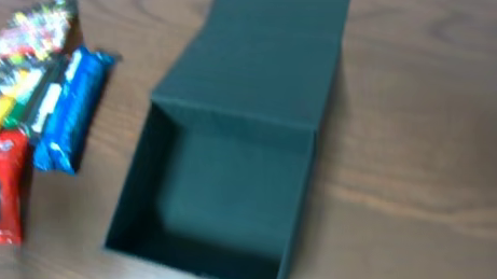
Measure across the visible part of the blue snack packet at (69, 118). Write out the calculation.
Physical size ≈ 17.5 cm
Endpoints: (52, 169), (93, 53)
Size in the image = √((93 − 52)² + (169 − 53)²) = 123 px
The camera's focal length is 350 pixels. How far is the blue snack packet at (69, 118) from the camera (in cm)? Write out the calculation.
Distance from the camera = focal length × physical size / size in the image = 350 × 17.5 / 123 = 49.8 cm
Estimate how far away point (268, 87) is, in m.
0.415
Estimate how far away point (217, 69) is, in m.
0.441
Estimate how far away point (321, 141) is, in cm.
44.7
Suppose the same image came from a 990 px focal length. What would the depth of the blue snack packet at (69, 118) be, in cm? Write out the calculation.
Distance from the camera = focal length × physical size / size in the image = 990 × 17.5 / 123 = 140.9 cm
